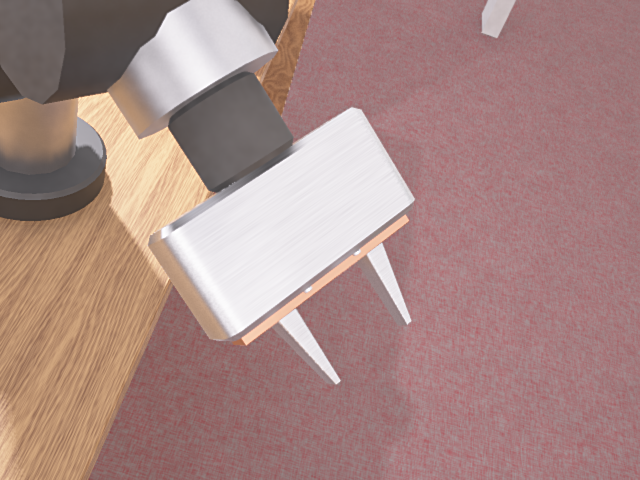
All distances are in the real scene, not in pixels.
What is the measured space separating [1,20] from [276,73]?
140.0 centimetres

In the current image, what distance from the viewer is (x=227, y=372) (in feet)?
4.89

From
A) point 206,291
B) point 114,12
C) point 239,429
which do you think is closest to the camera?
point 114,12

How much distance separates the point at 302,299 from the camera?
38.1 cm

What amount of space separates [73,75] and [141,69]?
0.03 metres

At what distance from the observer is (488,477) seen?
1485 mm

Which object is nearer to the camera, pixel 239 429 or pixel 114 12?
pixel 114 12

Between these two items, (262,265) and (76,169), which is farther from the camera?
(76,169)

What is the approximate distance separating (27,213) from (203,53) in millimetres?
416

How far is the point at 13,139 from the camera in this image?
66.6 cm

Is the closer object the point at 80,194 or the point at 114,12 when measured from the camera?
the point at 114,12

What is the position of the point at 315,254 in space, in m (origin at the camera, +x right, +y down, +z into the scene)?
(-0.002, 0.007, 0.375)

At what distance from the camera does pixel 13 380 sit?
0.59 meters

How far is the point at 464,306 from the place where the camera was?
1804 millimetres

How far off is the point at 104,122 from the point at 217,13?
52.2cm

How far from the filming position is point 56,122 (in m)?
0.67

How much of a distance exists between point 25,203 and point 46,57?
1.259 ft

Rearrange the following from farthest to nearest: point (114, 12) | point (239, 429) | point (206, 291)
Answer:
point (239, 429)
point (206, 291)
point (114, 12)

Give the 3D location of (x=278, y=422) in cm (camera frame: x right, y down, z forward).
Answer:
(-7.9, 34.9, 144.3)

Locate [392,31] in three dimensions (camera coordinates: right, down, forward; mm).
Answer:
(258, -742, 2687)

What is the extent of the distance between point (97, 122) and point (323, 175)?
20.34 inches

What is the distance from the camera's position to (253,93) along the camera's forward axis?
1.202ft

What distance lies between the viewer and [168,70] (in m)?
0.34
